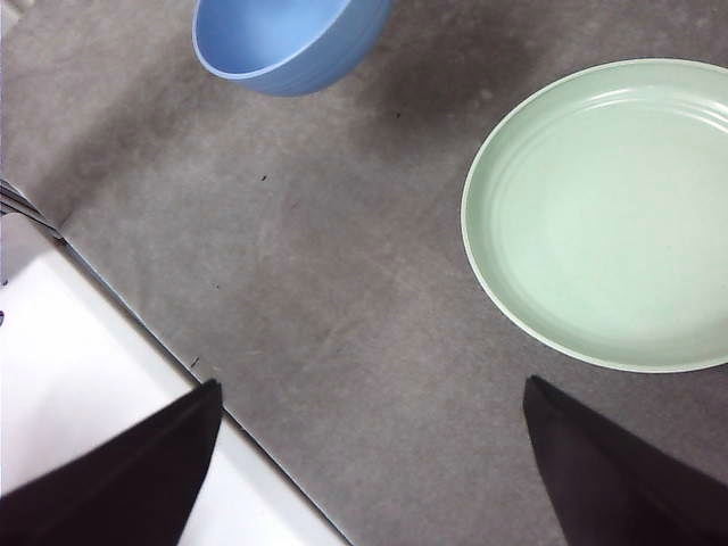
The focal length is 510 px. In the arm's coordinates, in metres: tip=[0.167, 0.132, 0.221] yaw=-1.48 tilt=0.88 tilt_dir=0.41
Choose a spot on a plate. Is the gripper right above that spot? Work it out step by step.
Plate: at (614, 211)
Going straight down, the gripper lands at: (496, 469)
Gap right in the image: about 0.089 m
Gap up in the image: about 0.149 m
Image right, in the arm's axes = (cos(yaw), sin(yaw)) = (cos(-1.48), sin(-1.48)) = (0.091, -0.996)
Image up, in the arm's axes = (-sin(yaw), cos(yaw)) = (0.996, 0.091)
Move = gap right * image right + gap up * image up = 0.089 * (0.091, -0.996) + 0.149 * (0.996, 0.091) = (0.157, -0.075) m
Goal = tip + move = (0.167, 0.132) + (0.157, -0.075) = (0.324, 0.057) m
Length of the move = sqrt(0.157^2 + (-0.075)^2) = 0.174 m
Lined up (within 0.02 m)? 0.174 >= 0.02, so no
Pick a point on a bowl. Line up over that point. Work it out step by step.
Bowl: at (284, 40)
Going straight down, the gripper lands at: (496, 469)
Gap right in the image: about -0.104 m
Gap up in the image: about 0.277 m
Image right, in the arm's axes = (cos(yaw), sin(yaw)) = (cos(-1.48), sin(-1.48)) = (0.091, -0.996)
Image up, in the arm's axes = (-sin(yaw), cos(yaw)) = (0.996, 0.091)
Move = gap right * image right + gap up * image up = -0.104 * (0.091, -0.996) + 0.277 * (0.996, 0.091) = (0.266, 0.129) m
Goal = tip + move = (0.167, 0.132) + (0.266, 0.129) = (0.433, 0.261) m
Length of the move = sqrt(0.266^2 + 0.129^2) = 0.296 m
Lined up before moving (within 0.02 m)? 0.296 >= 0.02, so no
